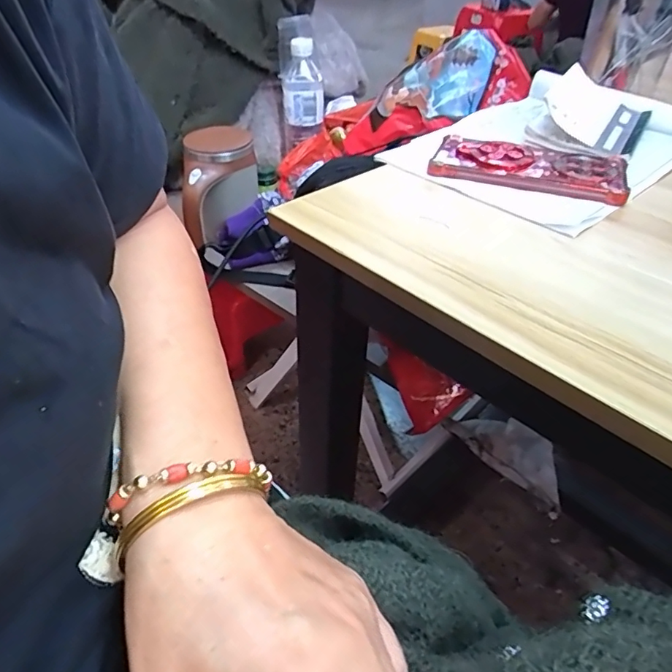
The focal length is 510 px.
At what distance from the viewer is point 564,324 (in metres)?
0.31

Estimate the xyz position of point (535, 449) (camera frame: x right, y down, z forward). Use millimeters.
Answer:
(382, 218, 992)

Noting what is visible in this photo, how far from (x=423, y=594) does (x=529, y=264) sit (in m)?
0.24

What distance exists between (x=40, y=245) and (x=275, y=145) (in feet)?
2.48

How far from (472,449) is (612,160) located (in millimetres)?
665

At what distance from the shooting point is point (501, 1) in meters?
2.28

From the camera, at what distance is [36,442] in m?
0.14

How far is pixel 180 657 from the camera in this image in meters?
0.15

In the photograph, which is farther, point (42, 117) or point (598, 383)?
point (598, 383)

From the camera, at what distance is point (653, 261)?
36.7cm

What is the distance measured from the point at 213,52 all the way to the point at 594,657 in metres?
0.82

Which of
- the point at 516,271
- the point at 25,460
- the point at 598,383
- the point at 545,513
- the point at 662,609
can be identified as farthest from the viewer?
the point at 545,513

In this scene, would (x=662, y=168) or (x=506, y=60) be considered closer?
(x=662, y=168)

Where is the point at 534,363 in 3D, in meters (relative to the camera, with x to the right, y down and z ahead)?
(0.110, 0.015, 0.289)

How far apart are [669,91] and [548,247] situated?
516 mm

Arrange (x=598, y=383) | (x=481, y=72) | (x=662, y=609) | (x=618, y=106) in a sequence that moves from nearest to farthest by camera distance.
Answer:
1. (x=662, y=609)
2. (x=598, y=383)
3. (x=618, y=106)
4. (x=481, y=72)

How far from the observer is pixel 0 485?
131 mm

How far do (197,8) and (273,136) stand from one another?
0.20 metres

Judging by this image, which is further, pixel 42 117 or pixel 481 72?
pixel 481 72

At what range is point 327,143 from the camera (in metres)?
0.84

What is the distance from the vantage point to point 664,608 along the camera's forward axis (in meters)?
0.21

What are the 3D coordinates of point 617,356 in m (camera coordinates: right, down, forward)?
(0.158, 0.012, 0.292)

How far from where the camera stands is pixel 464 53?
73.2 cm
